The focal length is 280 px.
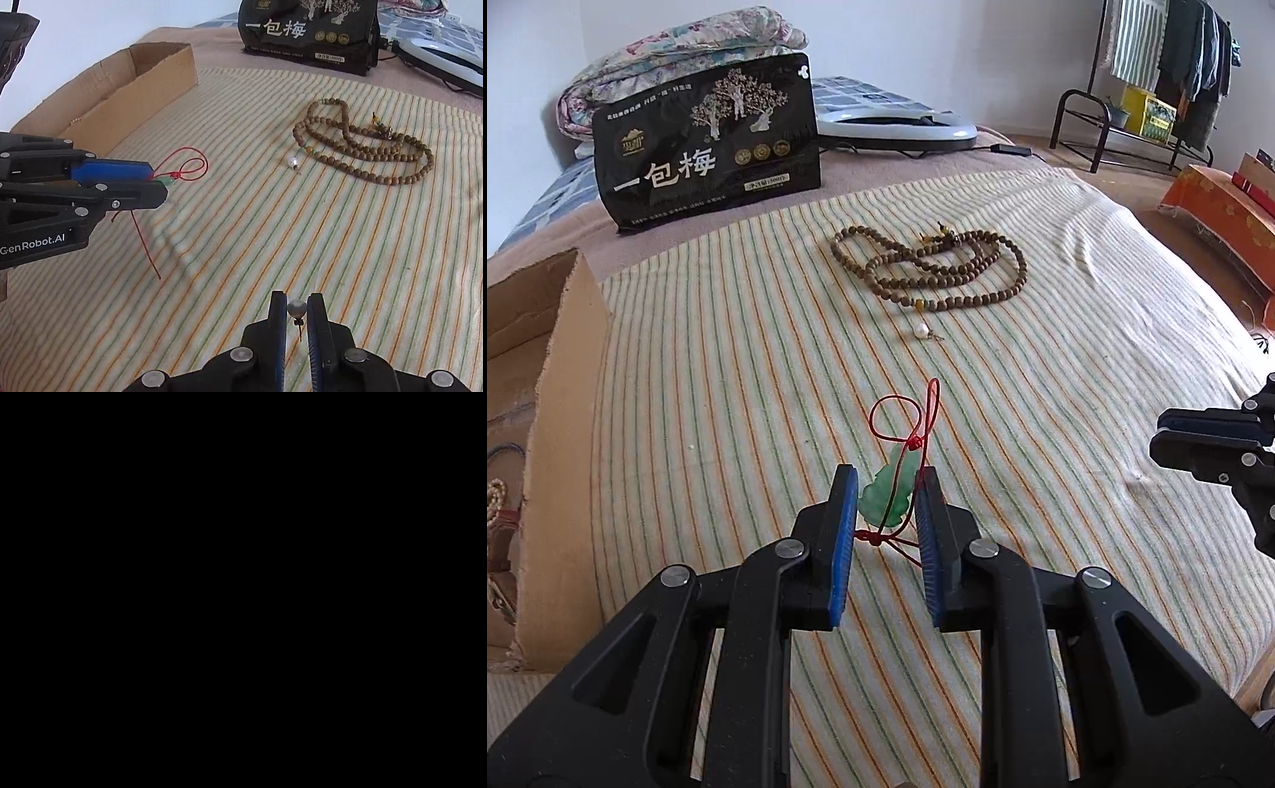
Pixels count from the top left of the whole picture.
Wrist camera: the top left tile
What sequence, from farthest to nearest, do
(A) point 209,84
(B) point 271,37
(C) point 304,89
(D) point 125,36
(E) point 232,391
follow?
(D) point 125,36 → (B) point 271,37 → (A) point 209,84 → (C) point 304,89 → (E) point 232,391

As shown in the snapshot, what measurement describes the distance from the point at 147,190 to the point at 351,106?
24.0 centimetres

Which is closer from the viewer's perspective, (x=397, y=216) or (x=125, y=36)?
(x=397, y=216)

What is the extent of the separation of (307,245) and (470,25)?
5.355ft

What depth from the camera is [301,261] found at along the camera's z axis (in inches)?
6.98

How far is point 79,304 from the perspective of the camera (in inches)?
7.07

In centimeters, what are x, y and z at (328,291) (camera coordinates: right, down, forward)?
(5.2, 5.8, 15.9)

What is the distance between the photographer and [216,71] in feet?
1.35

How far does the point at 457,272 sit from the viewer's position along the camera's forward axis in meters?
0.15

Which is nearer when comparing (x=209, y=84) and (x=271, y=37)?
(x=209, y=84)

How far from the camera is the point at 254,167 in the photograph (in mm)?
244

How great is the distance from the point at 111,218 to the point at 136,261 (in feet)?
0.19

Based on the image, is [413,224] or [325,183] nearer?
[413,224]

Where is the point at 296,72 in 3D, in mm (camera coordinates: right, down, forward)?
(69, -173, 363)

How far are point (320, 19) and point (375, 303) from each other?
1.313 ft

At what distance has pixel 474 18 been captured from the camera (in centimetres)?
87.4

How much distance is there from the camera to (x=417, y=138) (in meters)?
0.24

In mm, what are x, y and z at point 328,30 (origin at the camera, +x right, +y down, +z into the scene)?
(116, -252, 358)

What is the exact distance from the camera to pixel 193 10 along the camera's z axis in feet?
2.62

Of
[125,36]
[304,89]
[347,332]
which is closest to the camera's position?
[347,332]

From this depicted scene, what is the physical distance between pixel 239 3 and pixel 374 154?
1041 mm

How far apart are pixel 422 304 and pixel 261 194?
14.2cm

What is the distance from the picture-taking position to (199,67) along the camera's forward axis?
0.45 metres
